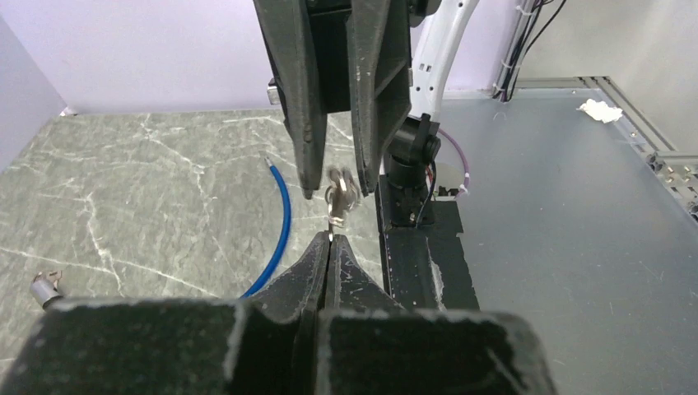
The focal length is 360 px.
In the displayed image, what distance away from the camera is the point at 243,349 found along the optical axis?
1.41 inches

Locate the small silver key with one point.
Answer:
(336, 197)

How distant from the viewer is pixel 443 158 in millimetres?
673

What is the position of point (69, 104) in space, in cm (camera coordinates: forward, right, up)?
(82.5, -65.5, 22.5)

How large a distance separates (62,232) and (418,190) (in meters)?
0.592

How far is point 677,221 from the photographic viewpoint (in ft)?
1.873

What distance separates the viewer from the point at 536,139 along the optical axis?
71.0cm

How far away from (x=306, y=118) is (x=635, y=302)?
0.568m

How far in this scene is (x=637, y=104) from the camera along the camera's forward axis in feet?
2.604

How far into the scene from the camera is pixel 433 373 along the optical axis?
0.100 ft

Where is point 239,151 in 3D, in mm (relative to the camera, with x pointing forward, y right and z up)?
(701, -213, 96)

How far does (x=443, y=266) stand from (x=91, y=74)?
83.2 cm

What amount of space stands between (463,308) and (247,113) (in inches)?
23.25

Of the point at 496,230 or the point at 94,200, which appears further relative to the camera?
the point at 94,200

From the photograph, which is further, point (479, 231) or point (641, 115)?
point (641, 115)

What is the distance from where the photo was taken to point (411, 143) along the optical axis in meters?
0.510

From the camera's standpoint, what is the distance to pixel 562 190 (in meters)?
0.618

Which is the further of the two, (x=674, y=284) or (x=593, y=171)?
(x=593, y=171)
